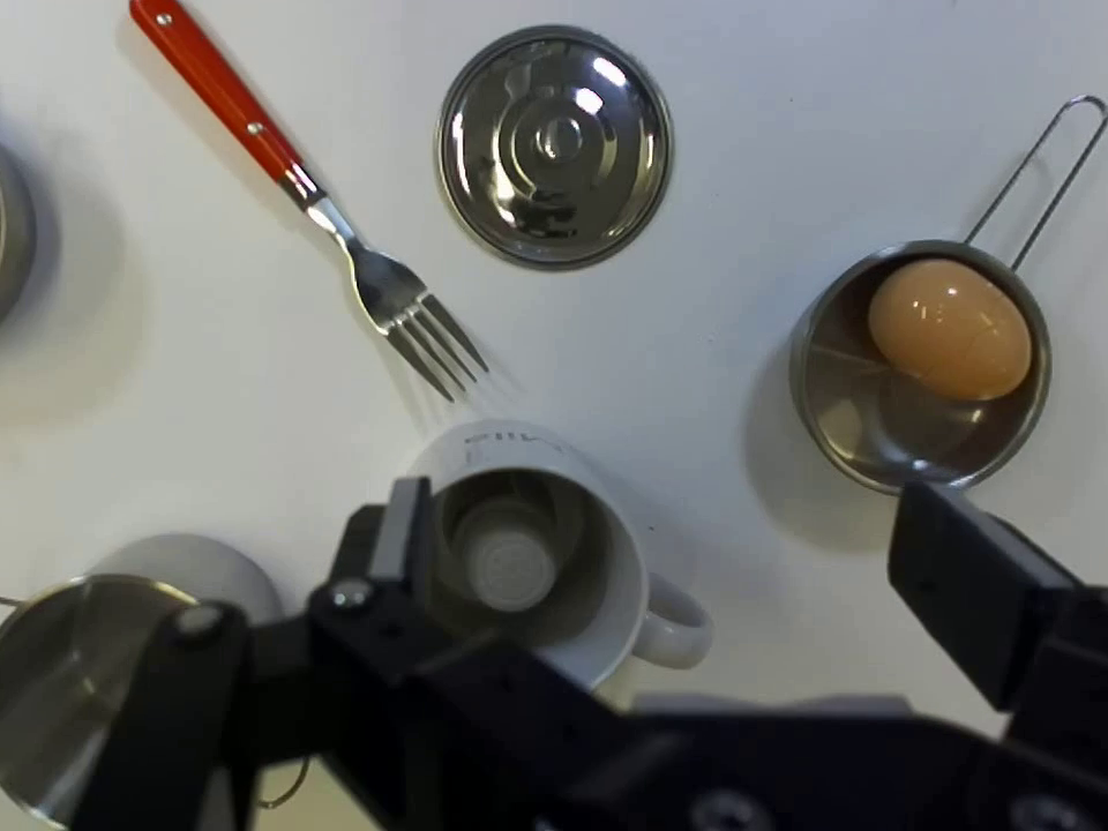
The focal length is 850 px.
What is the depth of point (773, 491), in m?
0.350
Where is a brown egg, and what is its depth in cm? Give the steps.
Location: (955, 329)
Endpoints: (882, 284), (1024, 379)
Apparent span = √((1024 - 882)² + (379 - 284)²) = 171 px
Real span ≈ 6.1 cm
Distance from the camera = focal length · real span / apparent span = 850 · 6.1 / 171 = 30.3 cm
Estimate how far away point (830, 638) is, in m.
0.358
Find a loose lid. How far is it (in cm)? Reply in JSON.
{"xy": [556, 146], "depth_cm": 32.9}
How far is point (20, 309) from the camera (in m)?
0.335
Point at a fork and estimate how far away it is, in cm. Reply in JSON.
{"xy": [299, 184], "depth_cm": 32.5}
